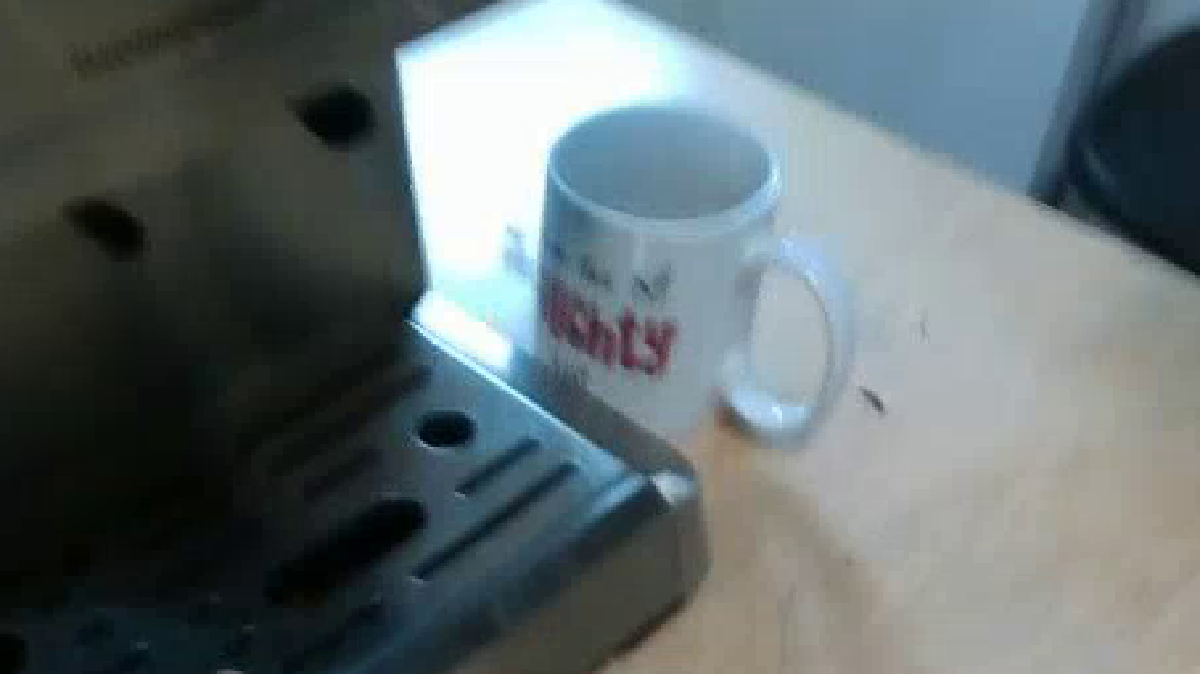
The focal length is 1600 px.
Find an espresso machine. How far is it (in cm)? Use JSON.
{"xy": [144, 537], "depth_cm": 45.4}
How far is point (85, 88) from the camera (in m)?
0.266
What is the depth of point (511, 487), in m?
0.474
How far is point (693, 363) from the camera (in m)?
0.553
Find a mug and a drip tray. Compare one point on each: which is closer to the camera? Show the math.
Mug: pixel (662, 247), depth ≈ 51.3 cm
Drip tray: pixel (442, 556), depth ≈ 45.3 cm
Comparison: 45.3 < 51.3
Closer: drip tray
